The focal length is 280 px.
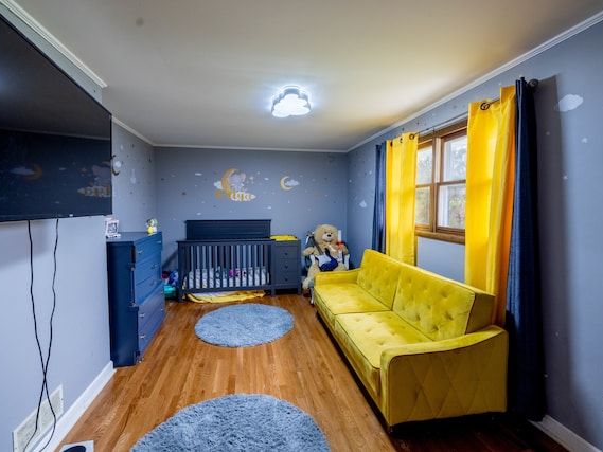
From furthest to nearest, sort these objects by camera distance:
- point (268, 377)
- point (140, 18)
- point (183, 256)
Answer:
1. point (183, 256)
2. point (268, 377)
3. point (140, 18)

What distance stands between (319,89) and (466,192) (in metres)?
1.36

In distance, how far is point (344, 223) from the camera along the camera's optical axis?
483cm

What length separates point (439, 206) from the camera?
8.65 feet

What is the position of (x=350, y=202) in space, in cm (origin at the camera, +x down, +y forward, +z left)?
(-39, 464, -81)

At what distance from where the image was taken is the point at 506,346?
66.4 inches

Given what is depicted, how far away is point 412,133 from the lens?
276 cm

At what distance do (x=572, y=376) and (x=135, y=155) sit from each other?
4391 millimetres

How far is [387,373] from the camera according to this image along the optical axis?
60.4 inches

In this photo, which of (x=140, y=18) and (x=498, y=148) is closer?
(x=140, y=18)

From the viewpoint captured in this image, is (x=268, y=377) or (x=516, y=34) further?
(x=268, y=377)

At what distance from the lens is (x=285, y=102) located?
2.12 m

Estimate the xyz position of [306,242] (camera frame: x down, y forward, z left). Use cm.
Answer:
(29, 467, -8)

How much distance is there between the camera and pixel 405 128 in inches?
119

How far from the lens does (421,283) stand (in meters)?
2.23

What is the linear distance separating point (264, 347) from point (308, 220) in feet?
8.16

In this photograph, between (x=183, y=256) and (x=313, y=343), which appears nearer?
(x=313, y=343)

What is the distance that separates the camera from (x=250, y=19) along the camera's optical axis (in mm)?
1360

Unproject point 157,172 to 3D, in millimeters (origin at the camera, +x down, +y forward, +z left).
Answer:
(-823, 4171, 2198)

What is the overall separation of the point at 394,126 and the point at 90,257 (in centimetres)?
320

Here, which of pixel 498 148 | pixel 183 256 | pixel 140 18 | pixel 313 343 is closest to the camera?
pixel 140 18

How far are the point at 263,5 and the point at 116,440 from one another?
7.92 ft

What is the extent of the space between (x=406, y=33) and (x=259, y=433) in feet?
7.77
